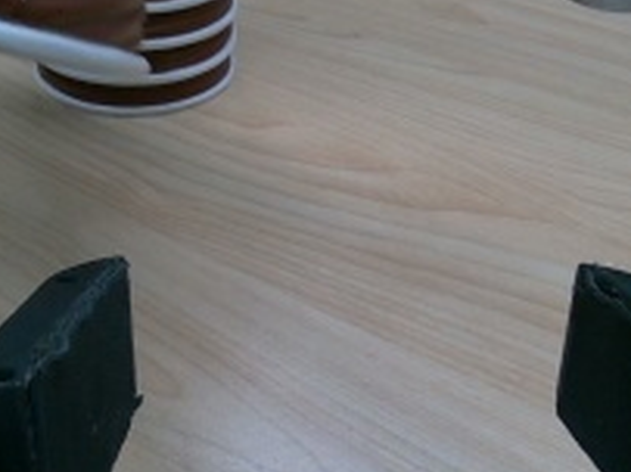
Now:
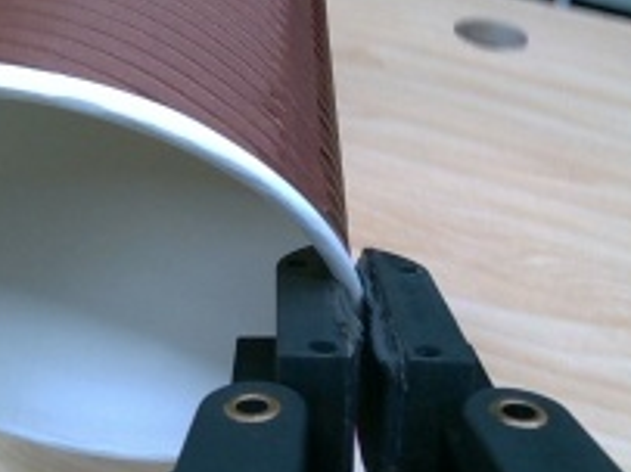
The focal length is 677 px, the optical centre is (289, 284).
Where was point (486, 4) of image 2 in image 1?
out of view
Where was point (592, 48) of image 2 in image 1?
out of view
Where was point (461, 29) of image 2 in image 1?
out of view
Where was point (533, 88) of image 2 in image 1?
out of view
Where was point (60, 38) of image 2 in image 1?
out of view
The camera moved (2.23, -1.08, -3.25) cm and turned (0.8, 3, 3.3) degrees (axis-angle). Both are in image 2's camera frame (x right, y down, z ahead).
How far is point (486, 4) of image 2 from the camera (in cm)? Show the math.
Match in image 1: out of view, so can't triangulate
Depth ≈ 48.9 cm
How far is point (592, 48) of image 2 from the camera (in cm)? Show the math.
Match in image 1: out of view, so can't triangulate
Depth ≈ 44.4 cm
